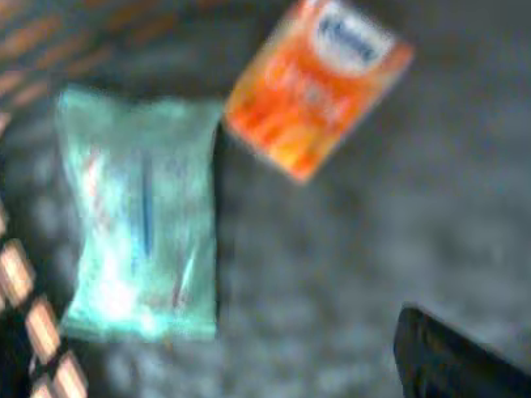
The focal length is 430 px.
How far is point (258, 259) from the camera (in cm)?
23.0
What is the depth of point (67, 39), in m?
0.18
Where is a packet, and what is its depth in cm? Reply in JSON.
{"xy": [137, 147], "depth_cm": 20.7}
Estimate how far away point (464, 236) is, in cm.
21.1
